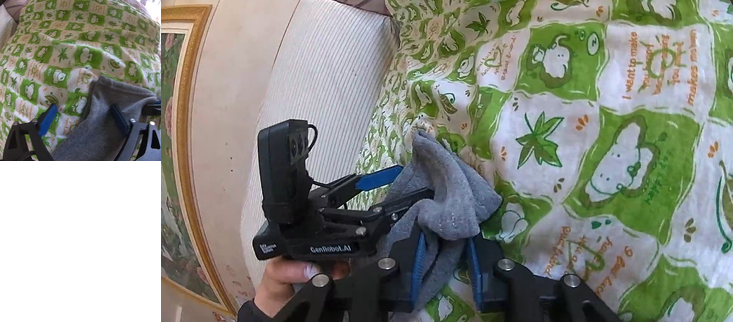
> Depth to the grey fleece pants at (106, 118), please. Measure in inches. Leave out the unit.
3.6
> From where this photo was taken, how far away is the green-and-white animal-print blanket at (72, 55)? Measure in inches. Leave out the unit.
4.7
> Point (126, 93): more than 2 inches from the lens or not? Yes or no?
Yes.
